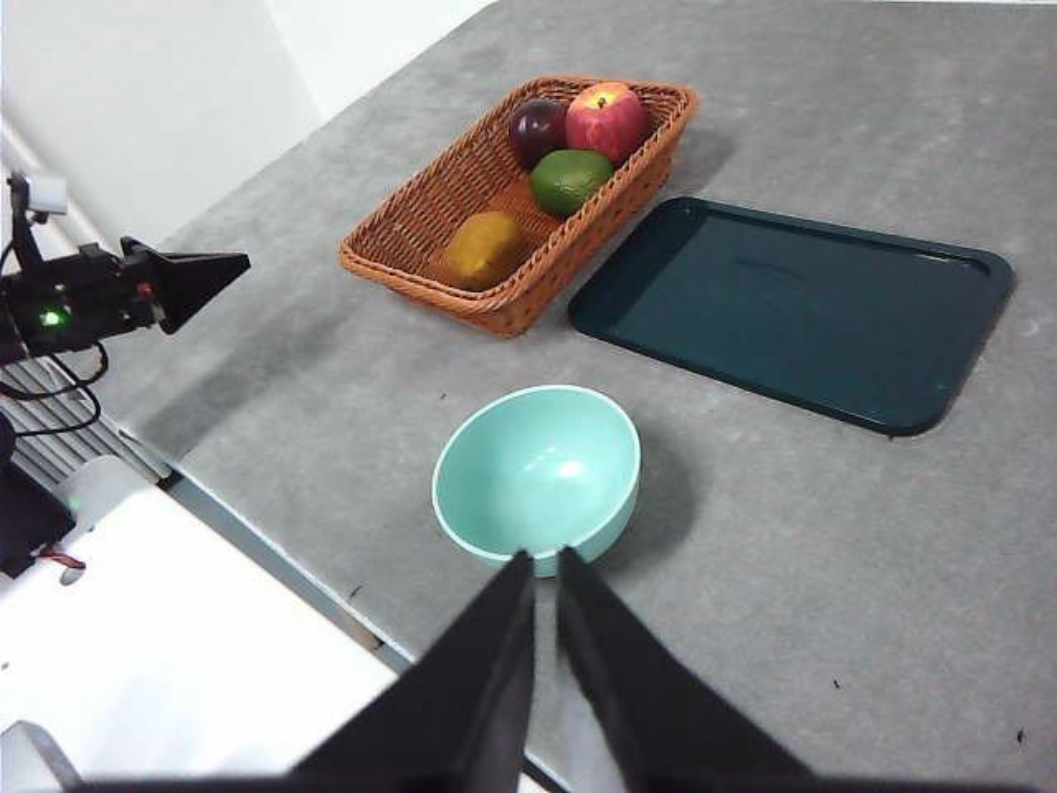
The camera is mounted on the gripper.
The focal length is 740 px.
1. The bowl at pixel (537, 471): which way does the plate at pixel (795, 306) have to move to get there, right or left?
Left.
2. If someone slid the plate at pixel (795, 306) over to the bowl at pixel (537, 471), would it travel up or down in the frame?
Down.
